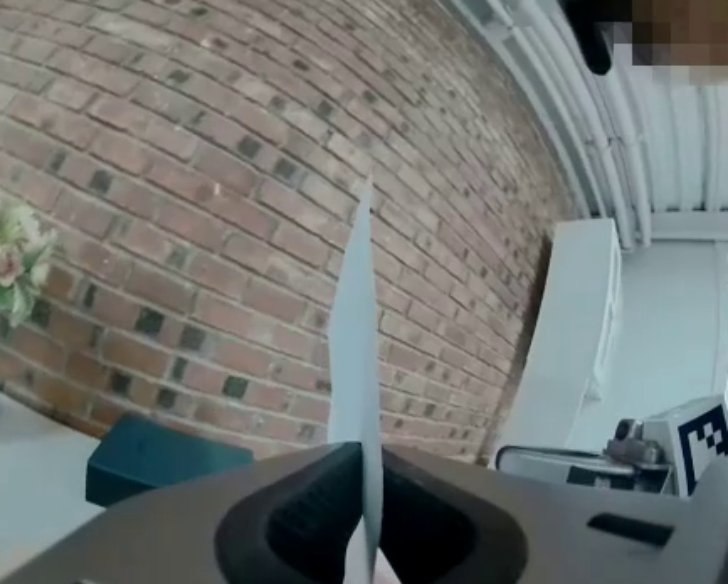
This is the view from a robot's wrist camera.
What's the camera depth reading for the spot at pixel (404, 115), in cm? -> about 63.9 centimetres
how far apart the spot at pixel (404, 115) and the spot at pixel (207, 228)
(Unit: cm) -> about 58.5 centimetres
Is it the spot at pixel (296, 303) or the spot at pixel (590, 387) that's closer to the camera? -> the spot at pixel (296, 303)
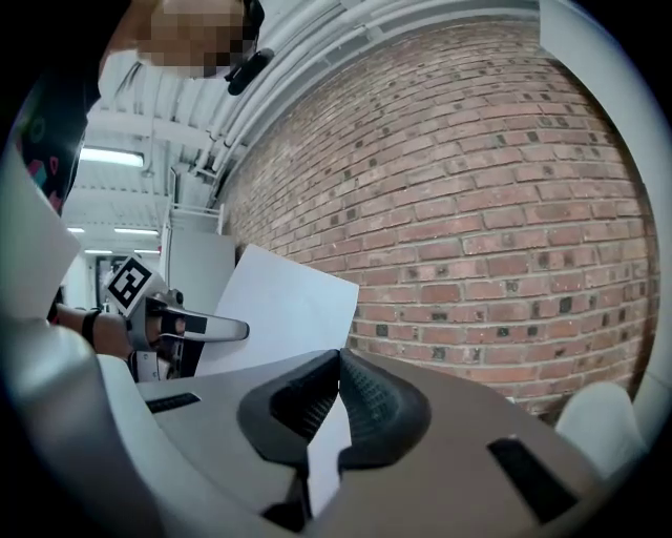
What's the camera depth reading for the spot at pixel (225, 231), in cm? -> about 175.9 centimetres
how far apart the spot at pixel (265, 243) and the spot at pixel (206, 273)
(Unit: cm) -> about 56.3 centimetres
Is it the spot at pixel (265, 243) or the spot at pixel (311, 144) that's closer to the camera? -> the spot at pixel (311, 144)
